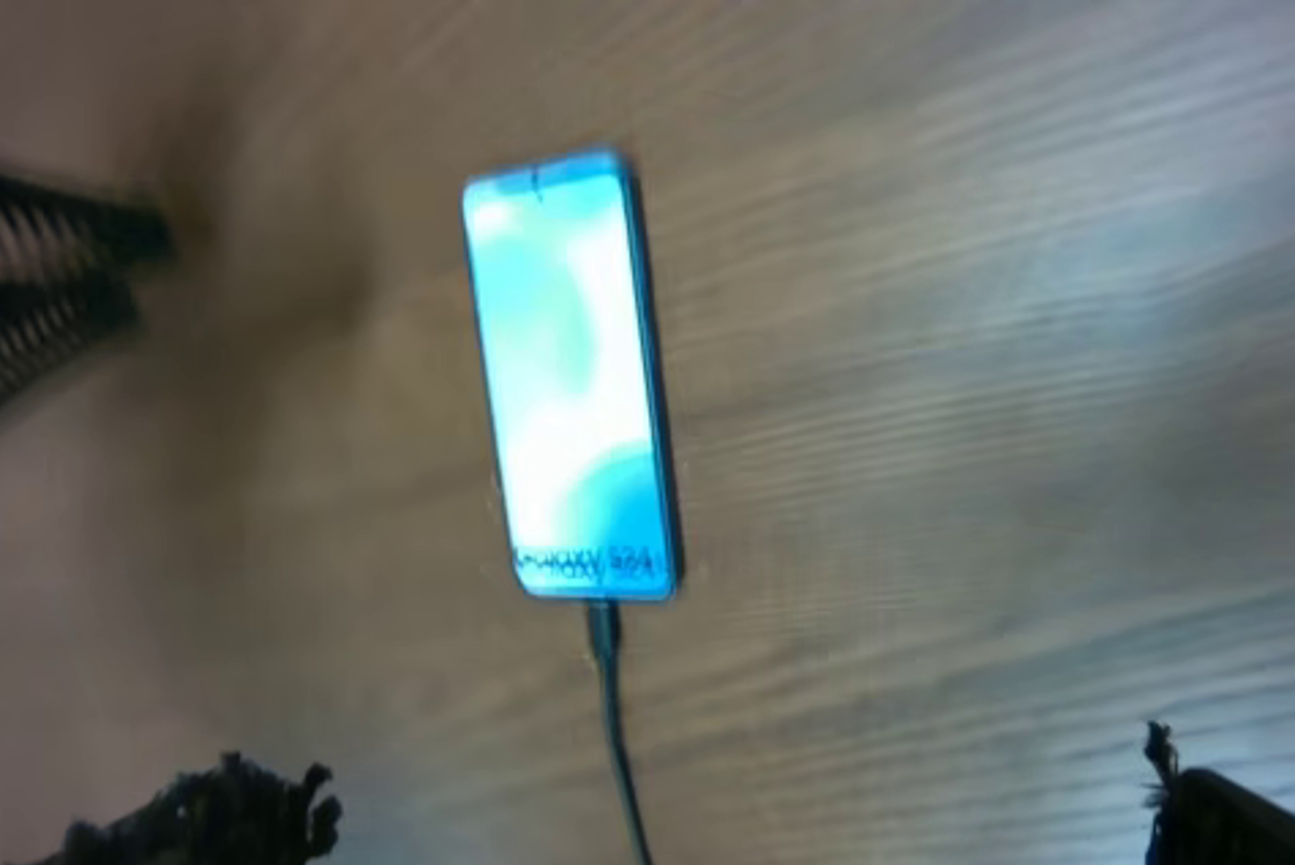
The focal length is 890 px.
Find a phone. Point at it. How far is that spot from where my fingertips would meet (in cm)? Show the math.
Where the fingertips would meet: at (732, 812), depth ~ 9.5 cm
Phone: at (552, 214), depth ~ 31.7 cm
Ahead = object depth - fingertip depth = 31.7 - 9.5 = 22.2 cm
Right of the fingertips ~ -6.5 cm
Down from the fingertips ~ -13.3 cm
Total distance = sqrt(ahead**2 + right**2 + down**2) = sqrt(22.2**2 + (-6.5)**2 + (-13.3)**2) = 26.7 cm
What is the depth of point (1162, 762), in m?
0.269
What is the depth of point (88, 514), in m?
0.499
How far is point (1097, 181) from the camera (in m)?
0.248
